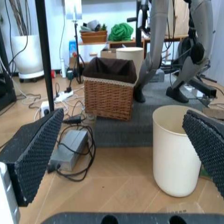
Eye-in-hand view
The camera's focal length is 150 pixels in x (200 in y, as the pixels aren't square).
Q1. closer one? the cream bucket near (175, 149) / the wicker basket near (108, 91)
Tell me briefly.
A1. Should be the cream bucket.

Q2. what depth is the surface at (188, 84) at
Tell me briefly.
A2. About 60.2 inches from the camera.

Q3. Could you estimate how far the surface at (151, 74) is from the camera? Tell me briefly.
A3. Looks like 40.0 inches.

